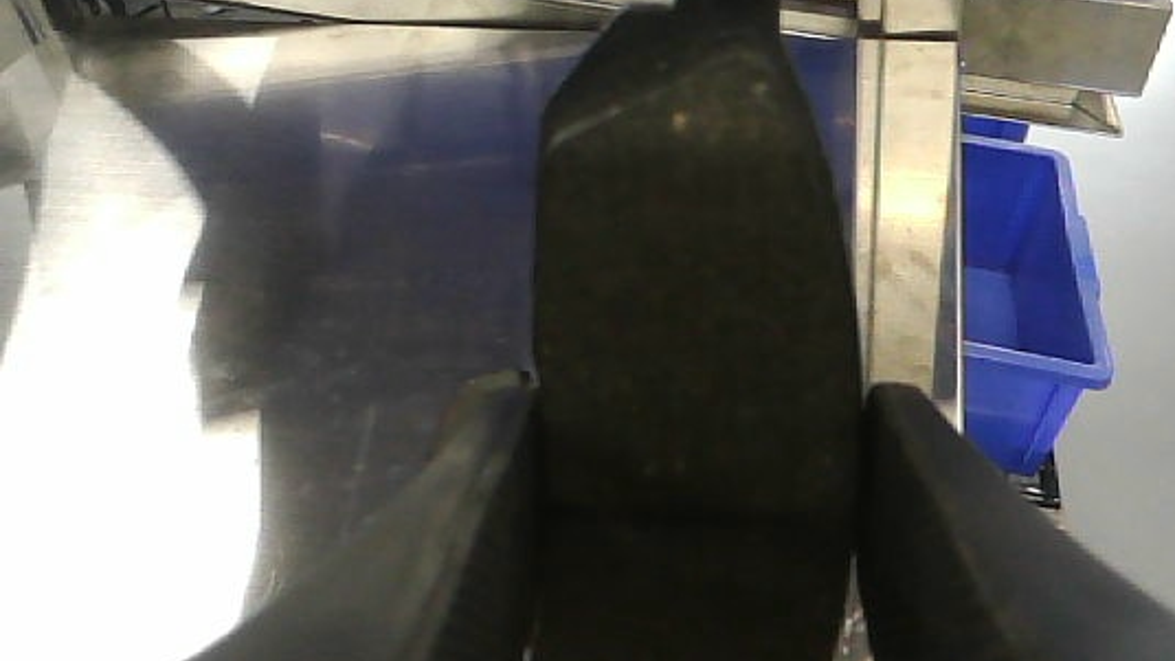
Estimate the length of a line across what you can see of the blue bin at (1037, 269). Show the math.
Physical size ≈ 37.9 cm
Endpoints: (1036, 147), (1039, 463)
Size in pixels = √((1039 - 1036)² + (463 - 147)²) = 316 px
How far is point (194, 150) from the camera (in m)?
0.617
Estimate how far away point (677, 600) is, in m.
0.118
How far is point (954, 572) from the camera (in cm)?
8.7
